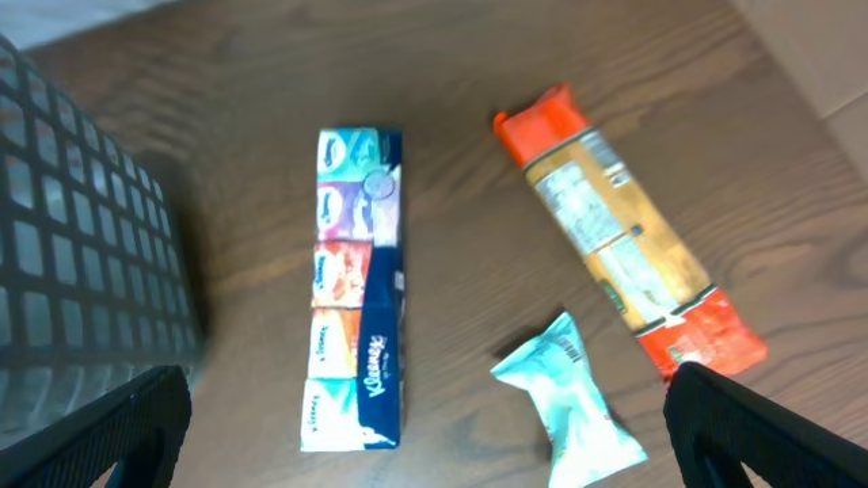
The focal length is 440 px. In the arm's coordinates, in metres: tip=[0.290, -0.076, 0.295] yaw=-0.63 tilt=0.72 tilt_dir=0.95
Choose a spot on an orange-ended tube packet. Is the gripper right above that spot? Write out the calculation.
Orange-ended tube packet: pixel (617, 232)
Going straight down, the gripper lands at: (432, 380)
Gap right in the picture ≈ 0.165 m
Gap up in the picture ≈ 0.129 m
Picture right, in the arm's axes = (cos(yaw), sin(yaw)) = (cos(-0.63), sin(-0.63)) = (0.808, -0.589)
Picture up, in the arm's axes = (-sin(yaw), cos(yaw)) = (0.589, 0.808)
Move = gap right · picture right + gap up · picture up = 0.165 · (0.808, -0.589) + 0.129 · (0.589, 0.808) = (0.209, 0.007) m
Target = tip + move = (0.290, -0.076) + (0.209, 0.007) = (0.499, -0.069) m
Length of the move = √(0.209² + 0.007²) = 0.209 m
Lined up (within 0.02 m)? 0.209 ≥ 0.02, so no
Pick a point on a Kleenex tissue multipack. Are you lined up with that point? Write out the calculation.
Kleenex tissue multipack: pixel (356, 283)
Going straight down, the gripper lands at: (432, 380)
Gap right in the picture ≈ -0.061 m
Gap up in the picture ≈ 0.075 m
Picture right, in the arm's axes = (cos(yaw), sin(yaw)) = (cos(-0.63), sin(-0.63)) = (0.808, -0.589)
Picture up, in the arm's axes = (-sin(yaw), cos(yaw)) = (0.589, 0.808)
Move = gap right · picture right + gap up · picture up = -0.061 · (0.808, -0.589) + 0.075 · (0.589, 0.808) = (-0.005, 0.097) m
Target = tip + move = (0.290, -0.076) + (-0.005, 0.097) = (0.285, 0.021) m
Length of the move = √((-0.005)² + 0.097²) = 0.097 m
Lined up (within 0.02 m)? 0.097 ≥ 0.02, so no
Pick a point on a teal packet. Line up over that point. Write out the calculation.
Teal packet: pixel (570, 405)
Going straight down, the gripper lands at: (432, 380)
Gap right in the picture ≈ 0.108 m
Gap up in the picture ≈ -0.017 m
Picture right, in the arm's axes = (cos(yaw), sin(yaw)) = (cos(-0.63), sin(-0.63)) = (0.808, -0.589)
Picture up, in the arm's axes = (-sin(yaw), cos(yaw)) = (0.589, 0.808)
Move = gap right · picture right + gap up · picture up = 0.108 · (0.808, -0.589) + (-0.017) · (0.589, 0.808) = (0.077, -0.077) m
Target = tip + move = (0.290, -0.076) + (0.077, -0.077) = (0.367, -0.153) m
Length of the move = √(0.077² + (-0.077)²) = 0.109 m
Already lined up (within 0.02 m)? 0.109 ≥ 0.02, so no
